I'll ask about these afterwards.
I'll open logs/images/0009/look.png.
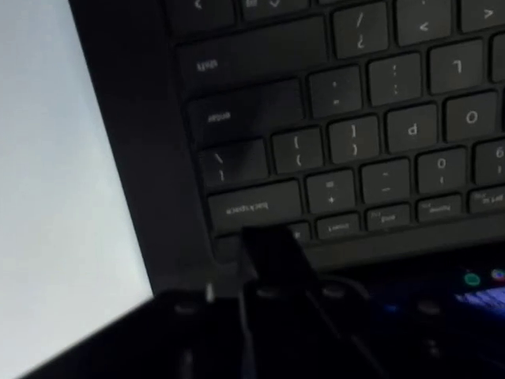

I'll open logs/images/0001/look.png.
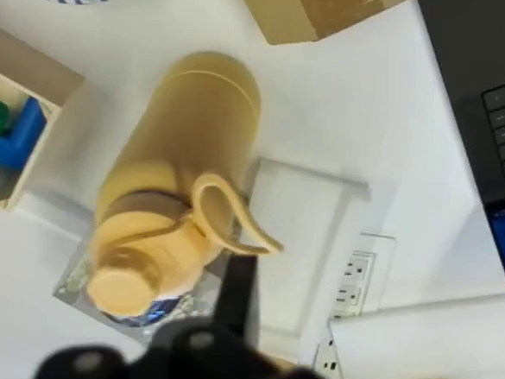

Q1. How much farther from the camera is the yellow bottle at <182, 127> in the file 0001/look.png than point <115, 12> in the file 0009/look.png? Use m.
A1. 0.279

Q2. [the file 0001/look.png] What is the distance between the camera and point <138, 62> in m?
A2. 0.573

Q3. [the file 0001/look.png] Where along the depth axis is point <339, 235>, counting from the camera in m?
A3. 0.613

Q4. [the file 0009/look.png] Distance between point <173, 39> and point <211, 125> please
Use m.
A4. 0.031

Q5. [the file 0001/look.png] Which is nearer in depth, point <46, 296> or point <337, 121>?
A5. point <337, 121>

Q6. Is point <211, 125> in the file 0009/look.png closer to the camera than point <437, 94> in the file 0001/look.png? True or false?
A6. True.

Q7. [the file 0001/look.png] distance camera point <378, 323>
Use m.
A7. 0.704

